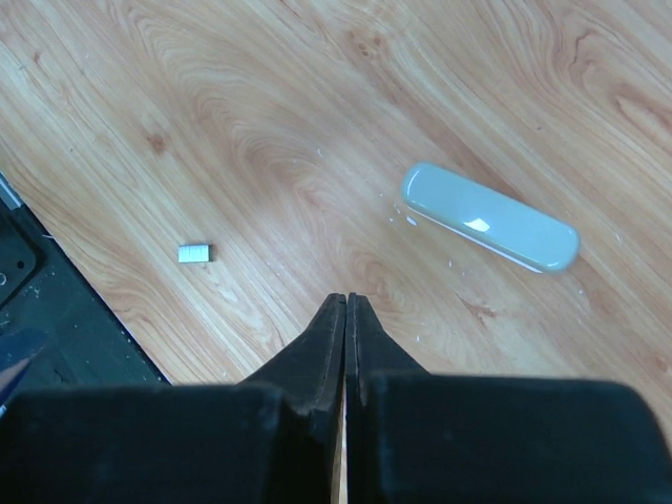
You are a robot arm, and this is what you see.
> Which of the spot at (7, 309) and the spot at (658, 264) is at the greater distance from the camera?
the spot at (7, 309)
> Guess how far the spot at (191, 165) is from the lens. I need it in cm.
approximately 33.5cm
> Note to self: check how much farther the spot at (21, 132) is from the camera than the spot at (377, 87). I need it in cm.
approximately 5.9cm
> what's the real distance the spot at (628, 360) to the spot at (21, 132)
I need it in cm.
approximately 47.5cm
> Tell me how far it is between the spot at (620, 300) and the spot at (658, 264). I need it in cm.
approximately 3.2cm
> Is the spot at (628, 360) in excess of 61cm from the lens?
nope
> Depth reading at the spot at (620, 300)? I need it in cm.
approximately 27.5cm
